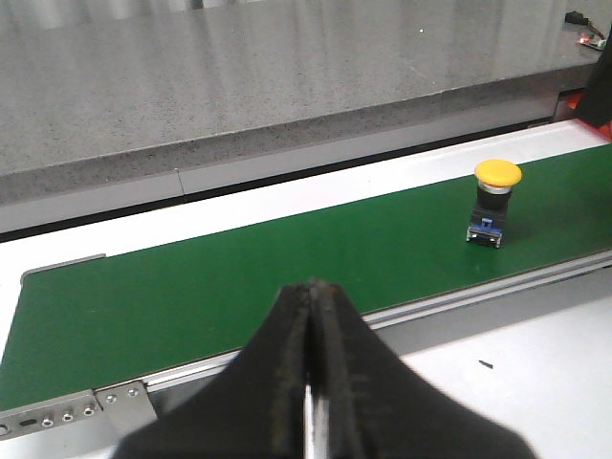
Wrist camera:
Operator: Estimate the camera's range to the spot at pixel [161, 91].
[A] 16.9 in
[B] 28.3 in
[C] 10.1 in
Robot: [B] 28.3 in
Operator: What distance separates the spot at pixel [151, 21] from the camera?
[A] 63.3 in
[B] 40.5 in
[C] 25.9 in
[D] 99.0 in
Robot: [B] 40.5 in
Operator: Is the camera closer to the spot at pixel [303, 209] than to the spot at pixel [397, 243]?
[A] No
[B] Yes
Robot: [A] No
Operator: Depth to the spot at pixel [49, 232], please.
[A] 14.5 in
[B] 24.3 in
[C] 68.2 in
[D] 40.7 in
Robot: [B] 24.3 in
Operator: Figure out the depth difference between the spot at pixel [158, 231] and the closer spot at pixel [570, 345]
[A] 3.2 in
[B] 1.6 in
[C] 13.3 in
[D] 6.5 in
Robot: [D] 6.5 in
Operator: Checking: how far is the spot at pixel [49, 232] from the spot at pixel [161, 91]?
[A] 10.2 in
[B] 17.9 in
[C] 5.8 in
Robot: [A] 10.2 in
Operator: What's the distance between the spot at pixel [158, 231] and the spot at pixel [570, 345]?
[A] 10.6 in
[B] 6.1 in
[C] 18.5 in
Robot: [C] 18.5 in
